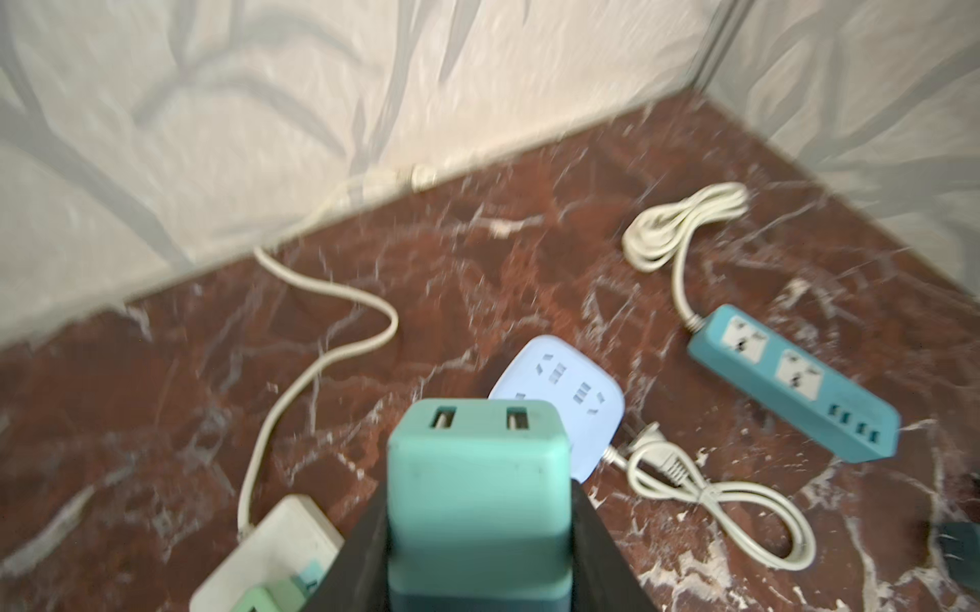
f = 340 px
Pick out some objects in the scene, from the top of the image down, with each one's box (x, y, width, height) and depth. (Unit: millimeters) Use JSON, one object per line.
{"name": "blue power strip", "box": [688, 304, 212, 159], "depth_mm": 287}
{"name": "white square power strip", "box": [488, 335, 137, 147], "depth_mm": 285}
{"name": "white square power strip", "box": [190, 495, 154, 117], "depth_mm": 234}

